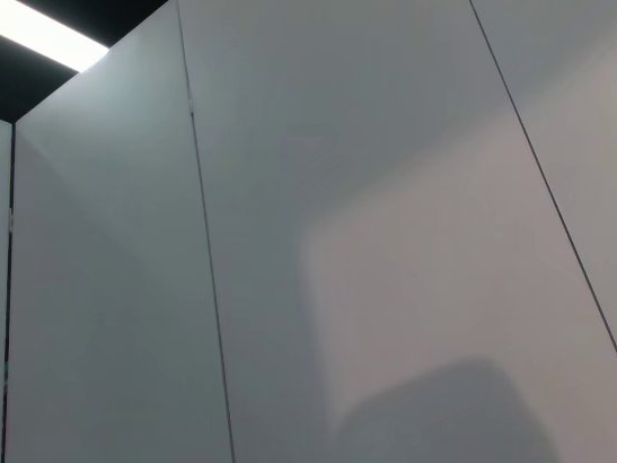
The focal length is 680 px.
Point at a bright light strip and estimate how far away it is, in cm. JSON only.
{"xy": [43, 32], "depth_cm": 289.8}
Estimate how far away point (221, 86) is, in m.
0.88
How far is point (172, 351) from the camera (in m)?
0.79
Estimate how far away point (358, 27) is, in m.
0.78
